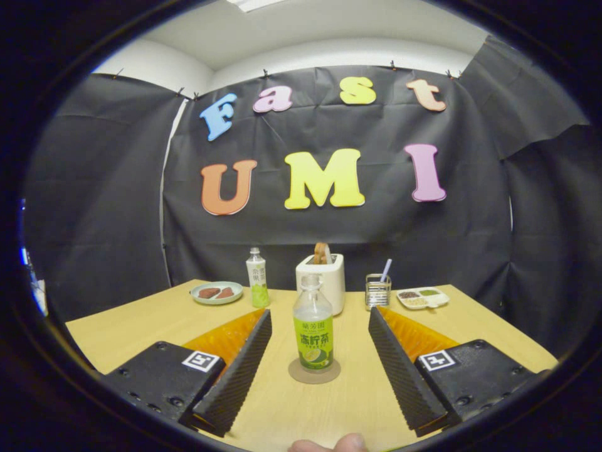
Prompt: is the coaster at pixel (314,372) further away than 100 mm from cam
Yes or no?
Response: Yes

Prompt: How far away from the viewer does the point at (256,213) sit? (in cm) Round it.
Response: Around 89 cm

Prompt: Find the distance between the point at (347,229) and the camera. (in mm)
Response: Around 805 mm

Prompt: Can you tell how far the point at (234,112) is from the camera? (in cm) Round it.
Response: Around 96 cm

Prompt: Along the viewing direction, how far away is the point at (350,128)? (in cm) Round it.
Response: Around 81 cm

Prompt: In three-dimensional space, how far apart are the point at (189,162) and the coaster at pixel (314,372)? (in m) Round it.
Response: Around 1.23 m

